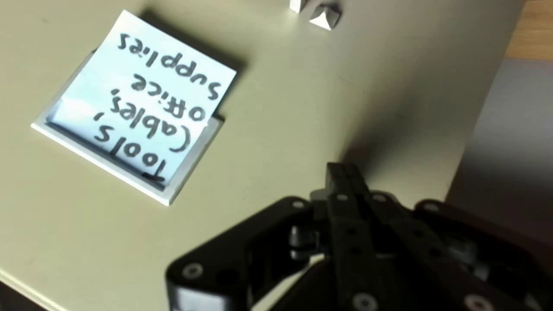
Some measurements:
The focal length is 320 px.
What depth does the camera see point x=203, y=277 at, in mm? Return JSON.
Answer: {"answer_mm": 85}
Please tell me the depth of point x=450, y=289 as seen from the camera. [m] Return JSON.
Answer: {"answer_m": 0.073}
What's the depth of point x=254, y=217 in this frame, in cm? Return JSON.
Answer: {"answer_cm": 11.2}
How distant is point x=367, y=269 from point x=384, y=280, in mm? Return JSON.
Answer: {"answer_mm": 5}
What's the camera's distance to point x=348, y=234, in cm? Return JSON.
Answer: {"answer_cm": 9.6}
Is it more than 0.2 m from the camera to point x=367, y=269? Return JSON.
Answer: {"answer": false}
